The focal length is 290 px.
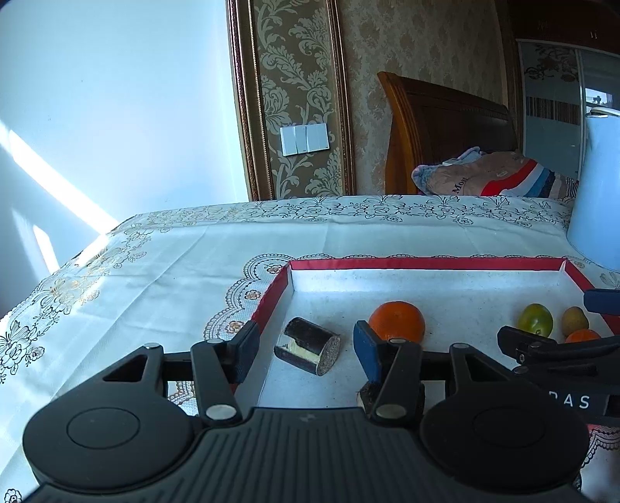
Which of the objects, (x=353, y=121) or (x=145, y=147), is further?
(x=353, y=121)

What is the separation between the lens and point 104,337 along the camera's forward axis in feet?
0.792

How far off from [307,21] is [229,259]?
33.24 inches

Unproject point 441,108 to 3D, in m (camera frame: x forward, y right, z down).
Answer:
(1.162, 0.662, -0.726)

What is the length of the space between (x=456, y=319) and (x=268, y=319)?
16.2cm

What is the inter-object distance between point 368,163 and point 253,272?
93.4 cm

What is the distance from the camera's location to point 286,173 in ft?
2.844

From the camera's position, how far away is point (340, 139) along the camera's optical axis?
3.084 feet

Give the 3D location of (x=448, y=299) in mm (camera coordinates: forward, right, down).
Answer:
(249, 136, 39)

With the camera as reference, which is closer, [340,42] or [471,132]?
[340,42]

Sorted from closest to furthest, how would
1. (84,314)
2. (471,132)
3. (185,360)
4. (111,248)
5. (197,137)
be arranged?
(185,360)
(84,314)
(111,248)
(197,137)
(471,132)

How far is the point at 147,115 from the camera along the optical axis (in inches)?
24.56

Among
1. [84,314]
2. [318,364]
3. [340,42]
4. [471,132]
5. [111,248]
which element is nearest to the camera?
[318,364]

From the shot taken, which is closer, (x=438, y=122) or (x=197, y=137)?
(x=197, y=137)

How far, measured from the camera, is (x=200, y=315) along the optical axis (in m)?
0.268

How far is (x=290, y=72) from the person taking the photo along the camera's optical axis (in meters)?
0.747

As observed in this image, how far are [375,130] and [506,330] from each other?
1.110m

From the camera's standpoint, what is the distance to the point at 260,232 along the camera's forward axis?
43.7 centimetres

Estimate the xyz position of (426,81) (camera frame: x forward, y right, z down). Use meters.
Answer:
(1.184, 0.617, -0.901)

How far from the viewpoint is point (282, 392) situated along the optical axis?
0.185 meters

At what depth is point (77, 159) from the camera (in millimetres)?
556

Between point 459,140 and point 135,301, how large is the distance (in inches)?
61.41

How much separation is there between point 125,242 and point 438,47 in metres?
1.710
